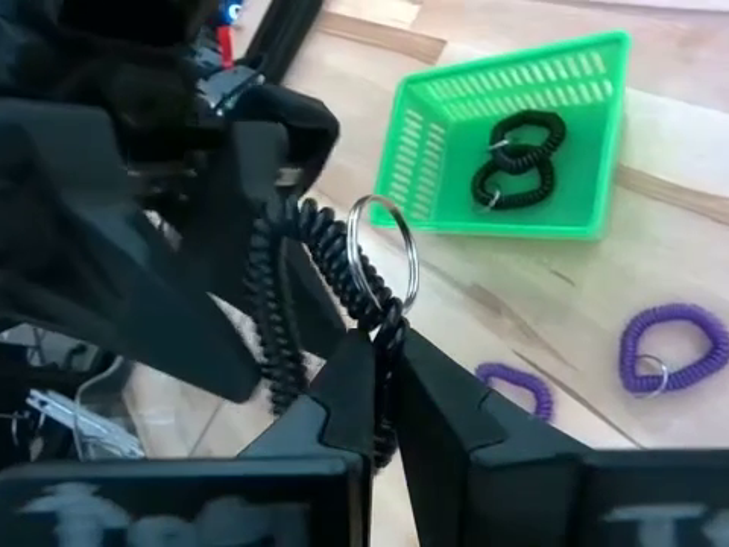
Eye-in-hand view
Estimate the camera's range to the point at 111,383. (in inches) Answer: The point at 111,383 sits about 24.8 in away.
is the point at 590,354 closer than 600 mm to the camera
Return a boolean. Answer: true
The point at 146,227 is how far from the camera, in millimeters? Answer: 113 mm from the camera.
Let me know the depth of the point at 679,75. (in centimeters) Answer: Roughly 29.4 cm from the viewpoint.
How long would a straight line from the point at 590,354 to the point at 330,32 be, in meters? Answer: I get 0.418 m.
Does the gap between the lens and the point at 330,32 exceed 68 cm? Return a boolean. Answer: false
